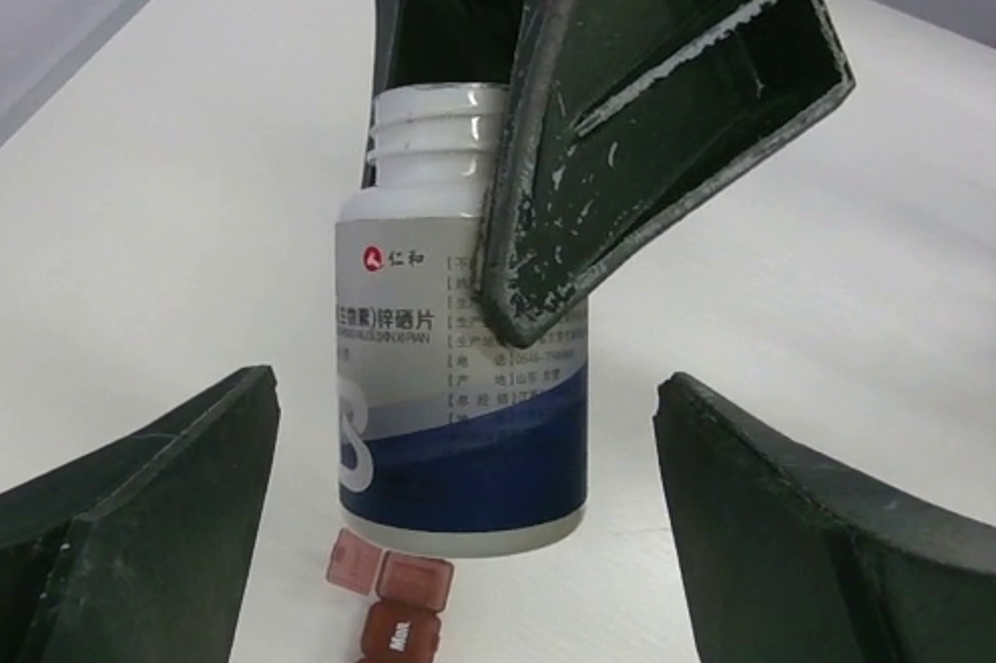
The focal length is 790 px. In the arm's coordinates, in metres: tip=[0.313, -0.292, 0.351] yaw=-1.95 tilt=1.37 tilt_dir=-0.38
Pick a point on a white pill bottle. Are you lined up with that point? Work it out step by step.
White pill bottle: pixel (428, 453)
Going straight down, the gripper lands at: (461, 393)
Error right in the picture ≈ -0.006 m
Error up in the picture ≈ -0.014 m
Picture right, in the arm's axes = (cos(yaw), sin(yaw)) = (cos(-1.95), sin(-1.95)) = (-0.370, -0.929)
Picture up, in the arm's axes = (-sin(yaw), cos(yaw)) = (0.929, -0.370)
Move = error right × picture right + error up × picture up = -0.006 × (-0.370, -0.929) + (-0.014) × (0.929, -0.370) = (-0.011, 0.011) m
Target = tip + move = (0.313, -0.292) + (-0.011, 0.011) = (0.302, -0.281) m
Length of the move = √((-0.011)² + 0.011²) = 0.016 m
Lined up (within 0.02 m)? 0.016 < 0.02, so yes
